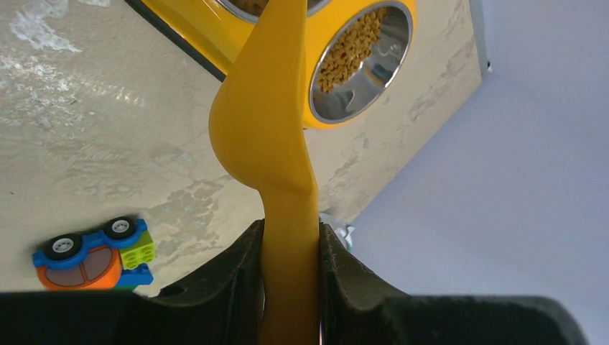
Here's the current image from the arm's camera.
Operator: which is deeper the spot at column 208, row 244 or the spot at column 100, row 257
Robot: The spot at column 208, row 244, I'd say.
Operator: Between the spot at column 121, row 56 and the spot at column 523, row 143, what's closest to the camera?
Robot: Going with the spot at column 121, row 56.
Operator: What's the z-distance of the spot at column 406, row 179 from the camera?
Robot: Estimated at 83.0 centimetres.
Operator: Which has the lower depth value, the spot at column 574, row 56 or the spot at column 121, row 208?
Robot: That would be the spot at column 121, row 208.
